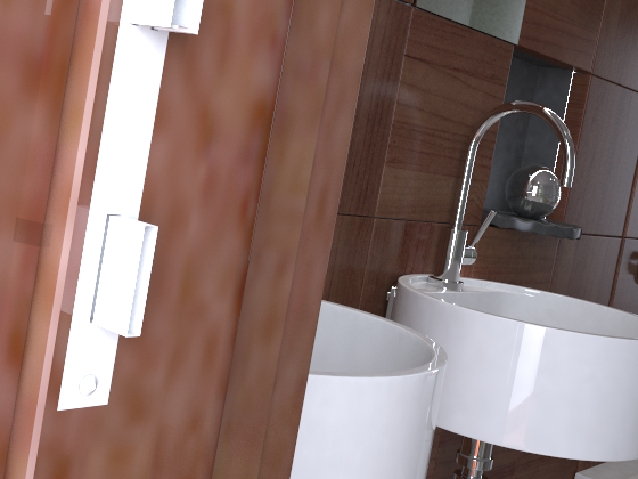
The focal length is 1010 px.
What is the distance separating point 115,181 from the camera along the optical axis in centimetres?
24

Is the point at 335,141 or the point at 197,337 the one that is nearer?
the point at 197,337

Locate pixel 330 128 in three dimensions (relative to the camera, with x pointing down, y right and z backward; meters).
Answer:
(-0.04, 0.00, -0.35)

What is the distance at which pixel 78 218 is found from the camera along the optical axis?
232 millimetres

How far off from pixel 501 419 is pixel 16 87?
3.86 ft

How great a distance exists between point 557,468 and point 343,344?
1.21 metres

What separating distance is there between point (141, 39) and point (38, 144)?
1.3 inches

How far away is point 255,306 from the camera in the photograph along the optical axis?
330 millimetres

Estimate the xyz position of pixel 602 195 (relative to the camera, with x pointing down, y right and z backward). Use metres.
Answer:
(-0.09, 0.60, -2.12)

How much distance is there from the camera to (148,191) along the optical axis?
247 millimetres

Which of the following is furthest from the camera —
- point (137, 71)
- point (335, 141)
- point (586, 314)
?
point (586, 314)

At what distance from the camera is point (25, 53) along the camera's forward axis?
0.74ft

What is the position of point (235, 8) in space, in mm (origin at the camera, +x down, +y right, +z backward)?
(-59, -21, -256)

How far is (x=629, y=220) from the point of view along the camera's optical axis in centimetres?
225

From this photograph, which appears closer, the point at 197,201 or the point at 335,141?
the point at 197,201

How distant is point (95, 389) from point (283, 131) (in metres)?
0.11

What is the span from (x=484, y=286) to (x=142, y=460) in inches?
57.9

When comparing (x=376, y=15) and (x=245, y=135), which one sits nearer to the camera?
(x=245, y=135)

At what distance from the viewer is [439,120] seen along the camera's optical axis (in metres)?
1.59

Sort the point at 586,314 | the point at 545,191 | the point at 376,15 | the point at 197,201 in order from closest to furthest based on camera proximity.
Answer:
the point at 197,201 → the point at 376,15 → the point at 586,314 → the point at 545,191

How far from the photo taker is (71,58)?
0.77 feet

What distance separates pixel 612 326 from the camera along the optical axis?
1.63m
